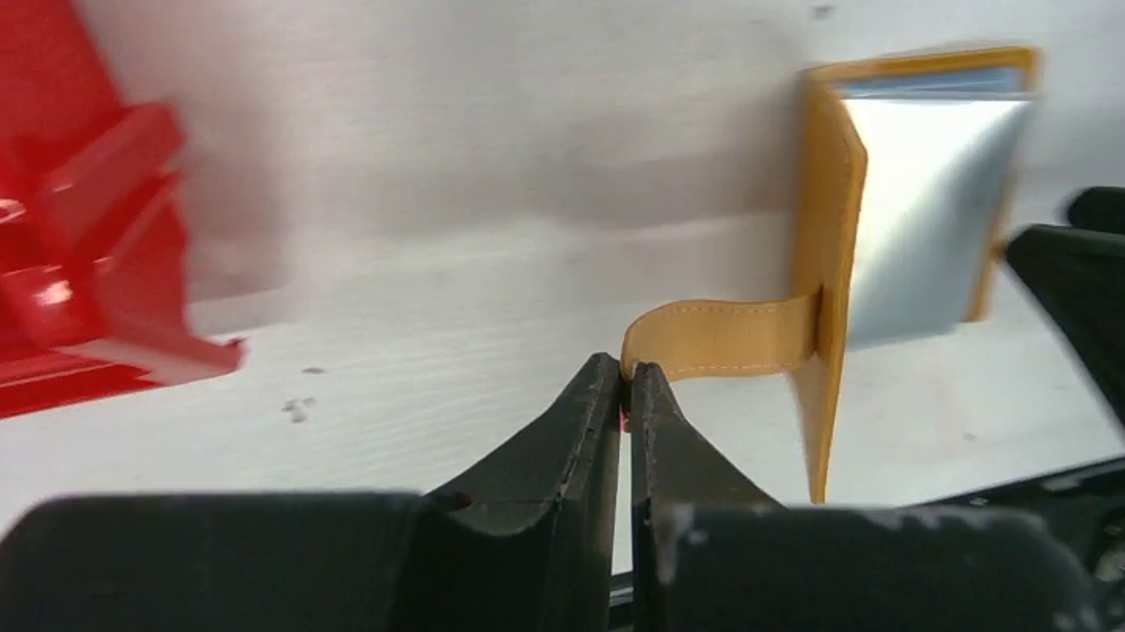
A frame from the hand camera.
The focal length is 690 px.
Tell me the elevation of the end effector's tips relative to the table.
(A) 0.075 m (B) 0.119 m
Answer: A
